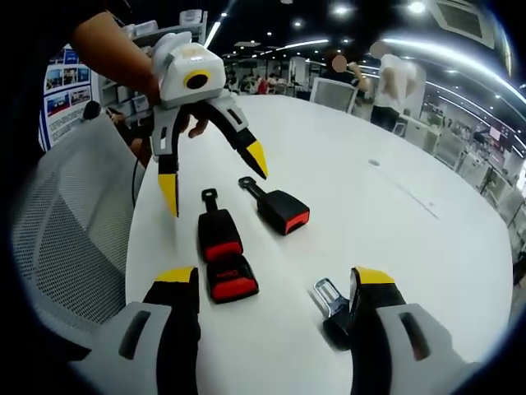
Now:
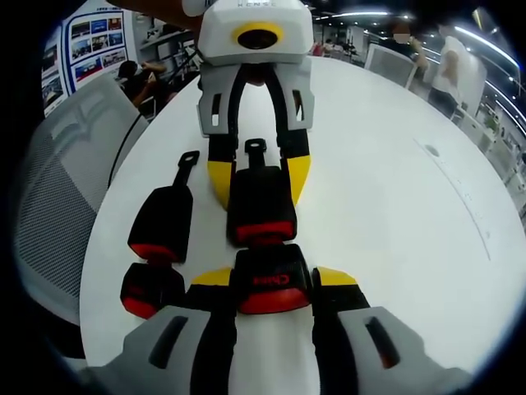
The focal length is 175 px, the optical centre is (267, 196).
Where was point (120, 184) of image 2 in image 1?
[144, 219]
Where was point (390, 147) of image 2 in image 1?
[339, 168]
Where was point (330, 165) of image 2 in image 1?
[304, 188]
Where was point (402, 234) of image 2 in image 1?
[358, 216]
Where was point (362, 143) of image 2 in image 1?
[320, 170]
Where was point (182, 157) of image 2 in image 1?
[202, 194]
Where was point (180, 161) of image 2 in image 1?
[202, 196]
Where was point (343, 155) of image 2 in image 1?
[310, 180]
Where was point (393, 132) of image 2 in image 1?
[340, 157]
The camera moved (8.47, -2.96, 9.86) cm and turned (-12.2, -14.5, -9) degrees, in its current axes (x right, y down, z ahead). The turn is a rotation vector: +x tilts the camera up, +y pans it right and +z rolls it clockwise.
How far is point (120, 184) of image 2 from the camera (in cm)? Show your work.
Same point in image 1: (144, 219)
Lens distortion: too large to triangulate
Depth ≈ 20.2 cm
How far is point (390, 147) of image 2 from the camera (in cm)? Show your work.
Same point in image 1: (339, 168)
Lens distortion: too large to triangulate
Depth ≈ 23.9 cm
